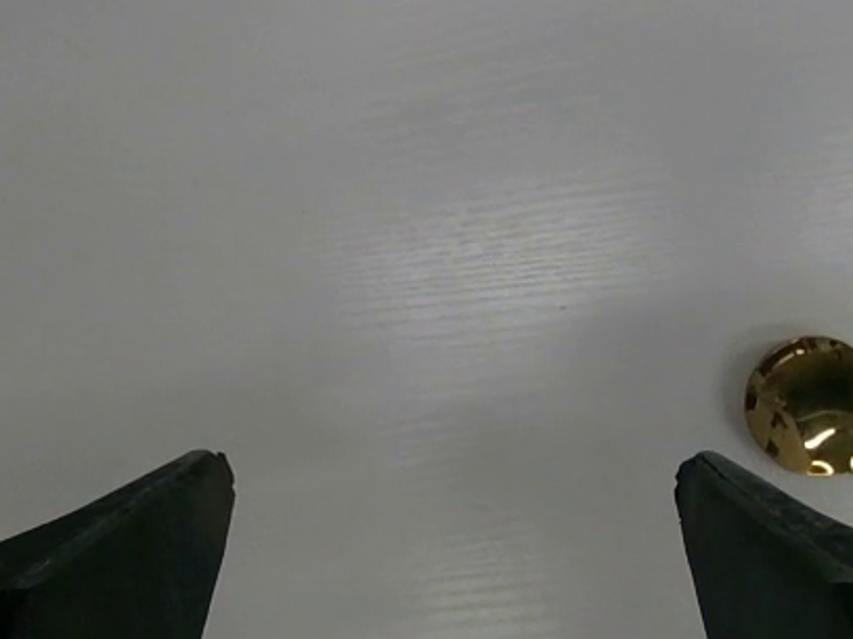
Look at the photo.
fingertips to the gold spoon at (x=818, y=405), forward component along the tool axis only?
roughly 5.4cm
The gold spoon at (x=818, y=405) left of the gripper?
no
